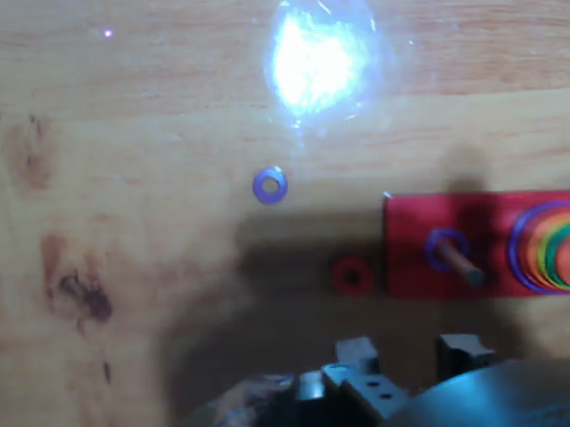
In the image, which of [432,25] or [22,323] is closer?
[432,25]

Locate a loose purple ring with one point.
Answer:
(269, 184)

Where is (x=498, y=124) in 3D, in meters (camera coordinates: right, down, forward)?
(0.118, -0.049, 0.324)

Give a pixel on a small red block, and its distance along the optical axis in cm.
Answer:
(352, 274), 33.8 cm

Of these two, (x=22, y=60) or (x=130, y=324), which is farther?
(x=130, y=324)

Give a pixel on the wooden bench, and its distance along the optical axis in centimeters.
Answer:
(72, 137), 32.9 centimeters

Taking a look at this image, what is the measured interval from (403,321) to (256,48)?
0.17 meters

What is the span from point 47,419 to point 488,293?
26.7cm

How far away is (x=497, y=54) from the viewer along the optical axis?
31.9cm

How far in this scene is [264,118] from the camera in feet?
1.07

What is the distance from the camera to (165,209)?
13.15 inches

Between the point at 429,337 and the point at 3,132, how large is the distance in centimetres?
26.5

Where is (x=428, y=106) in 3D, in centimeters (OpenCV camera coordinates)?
(7.9, -5.9, 32.3)

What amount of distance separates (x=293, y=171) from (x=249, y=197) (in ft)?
0.10

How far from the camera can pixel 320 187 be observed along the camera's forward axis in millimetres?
331

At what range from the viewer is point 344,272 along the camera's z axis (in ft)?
1.11

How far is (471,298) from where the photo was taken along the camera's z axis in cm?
33.8

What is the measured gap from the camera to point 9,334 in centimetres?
34.7

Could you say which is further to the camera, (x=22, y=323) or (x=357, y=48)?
(x=22, y=323)

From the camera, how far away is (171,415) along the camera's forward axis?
1.158 ft
